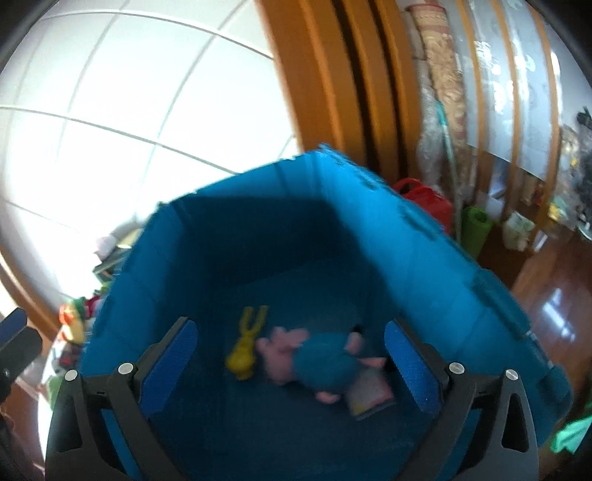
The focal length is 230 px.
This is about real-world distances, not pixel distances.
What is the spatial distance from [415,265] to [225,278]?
50.3 cm

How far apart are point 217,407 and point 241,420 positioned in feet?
0.17

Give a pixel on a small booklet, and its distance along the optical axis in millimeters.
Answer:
[370,396], 292 millimeters

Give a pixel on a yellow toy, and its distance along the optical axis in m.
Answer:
(244, 352), 0.421 m

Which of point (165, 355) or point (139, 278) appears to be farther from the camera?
point (139, 278)

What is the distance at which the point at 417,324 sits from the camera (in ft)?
0.75

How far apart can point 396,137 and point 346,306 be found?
0.65 metres

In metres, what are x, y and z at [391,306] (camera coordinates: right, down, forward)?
(0.143, 0.077, 0.299)

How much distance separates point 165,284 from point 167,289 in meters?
0.01

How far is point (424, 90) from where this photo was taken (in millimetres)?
603

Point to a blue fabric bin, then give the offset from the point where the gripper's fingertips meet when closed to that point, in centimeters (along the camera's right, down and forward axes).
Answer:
[426, 252], offset (12.7, -3.7, 6.2)

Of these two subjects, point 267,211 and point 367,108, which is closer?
point 267,211

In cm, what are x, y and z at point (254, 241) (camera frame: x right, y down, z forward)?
(-9.4, -2.6, 56.3)

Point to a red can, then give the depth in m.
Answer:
(426,200), 0.663 m

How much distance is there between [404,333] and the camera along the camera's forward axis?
0.09 meters

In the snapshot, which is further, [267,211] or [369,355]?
[267,211]

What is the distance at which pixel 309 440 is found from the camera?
0.946 ft

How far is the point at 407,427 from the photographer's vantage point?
0.844ft

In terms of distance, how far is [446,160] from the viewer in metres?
0.77

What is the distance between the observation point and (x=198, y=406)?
11.64 inches

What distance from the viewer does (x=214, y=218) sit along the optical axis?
51.2 cm
